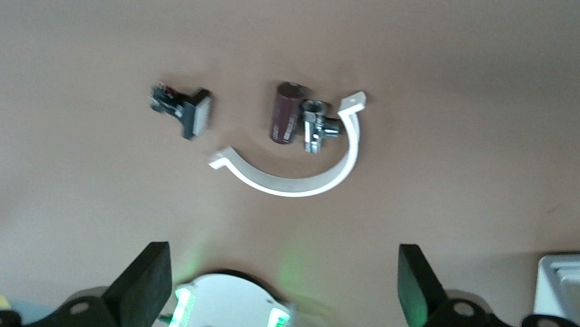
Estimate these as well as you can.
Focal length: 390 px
Please report the distance between the fingertips and the white C-shaped clip seen at (273,184). Round it. Reply in plain English.
Answer:
The distance from the fingertips to the white C-shaped clip seen at (273,184) is 31 cm.
